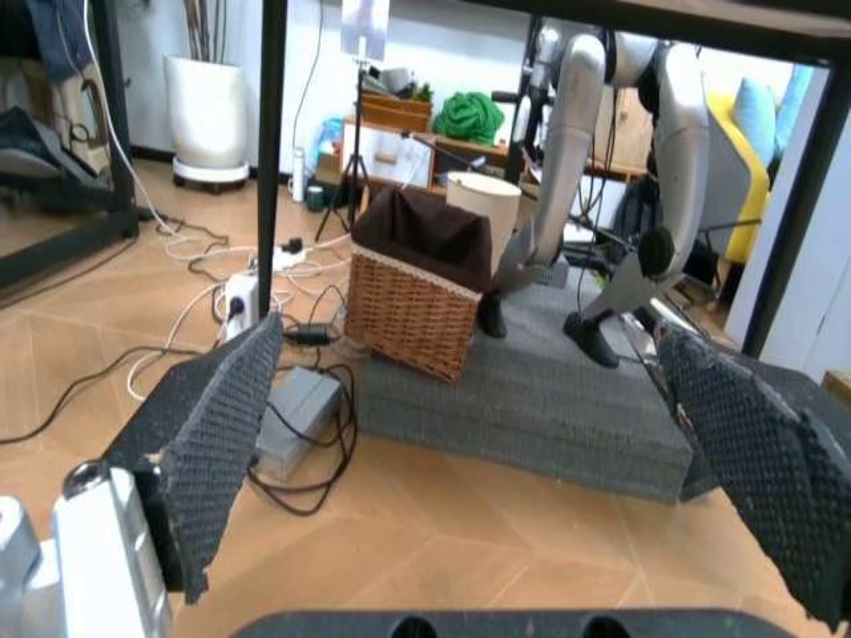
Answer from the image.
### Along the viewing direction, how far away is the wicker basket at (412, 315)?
approx. 98.6 centimeters

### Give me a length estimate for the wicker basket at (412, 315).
approx. 28.8 centimeters

